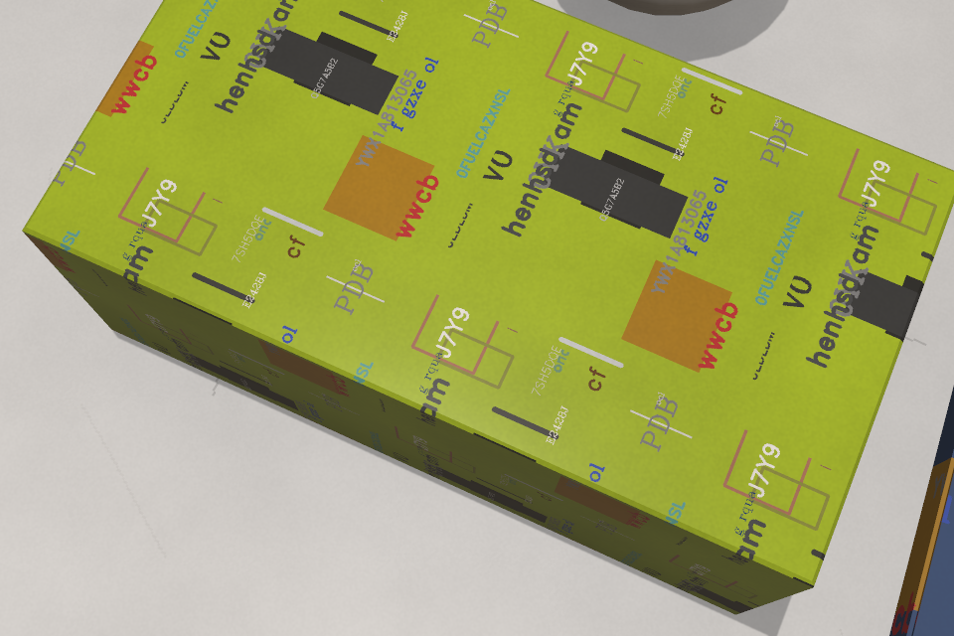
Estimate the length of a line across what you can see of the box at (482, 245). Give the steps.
Physical size ≈ 15.9 cm
Opposite edges: (106, 93), (879, 406)
Apparent size = √((879 − 106)² + (406 − 93)²) = 834 px
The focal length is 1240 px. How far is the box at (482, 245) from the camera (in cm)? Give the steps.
Depth = focal length × physical size / apparent size = 1240 × 15.9 / 834 = 23.6 cm
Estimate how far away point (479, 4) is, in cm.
24.9
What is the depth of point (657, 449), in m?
0.22
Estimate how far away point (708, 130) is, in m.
0.24
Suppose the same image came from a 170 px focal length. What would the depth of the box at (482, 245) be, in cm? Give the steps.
Depth = focal length × physical size / apparent size = 170 × 15.9 / 834 = 3.2 cm
